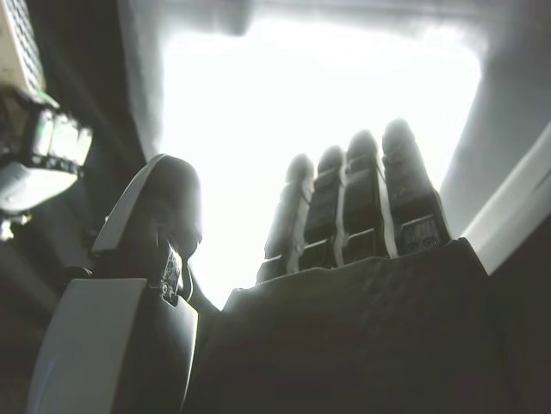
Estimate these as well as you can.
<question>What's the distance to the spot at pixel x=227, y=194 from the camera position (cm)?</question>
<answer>The range from the camera to the spot at pixel x=227, y=194 is 52.1 centimetres.</answer>
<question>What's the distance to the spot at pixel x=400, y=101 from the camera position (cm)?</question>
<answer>The range from the camera to the spot at pixel x=400, y=101 is 30.7 centimetres.</answer>
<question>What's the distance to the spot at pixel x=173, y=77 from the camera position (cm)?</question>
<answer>The range from the camera to the spot at pixel x=173, y=77 is 43.9 centimetres.</answer>
